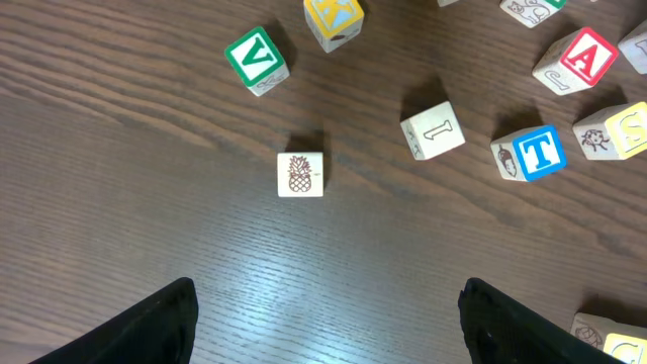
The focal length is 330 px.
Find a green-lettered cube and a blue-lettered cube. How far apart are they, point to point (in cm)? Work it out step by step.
Green-lettered cube: pixel (253, 55), depth ≈ 21.3 cm
Blue-lettered cube: pixel (529, 151), depth ≈ 21.6 cm
Offset in the image plane ≈ 19.3 cm
Depth offset = 21.6 - 21.3 = 0.3 cm
Straight-line distance = √(offset in the image plane² + depth offset²) = √(19.3² + 0.3²) = 19.3 cm
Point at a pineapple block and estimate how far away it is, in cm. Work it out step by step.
Position in the image: (299, 166)
Opposite edges: (277, 174), (322, 174)
Span in pixels = 322 - 277 = 45 px
Real span ≈ 3.0 cm
Depth = focal length · real span / span in pixels = 330 · 3.0 / 45 = 22.0 cm
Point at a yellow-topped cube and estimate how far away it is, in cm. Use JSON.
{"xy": [334, 15], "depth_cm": 21.1}
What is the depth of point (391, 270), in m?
0.253
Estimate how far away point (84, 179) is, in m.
0.251
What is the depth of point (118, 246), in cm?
25.4
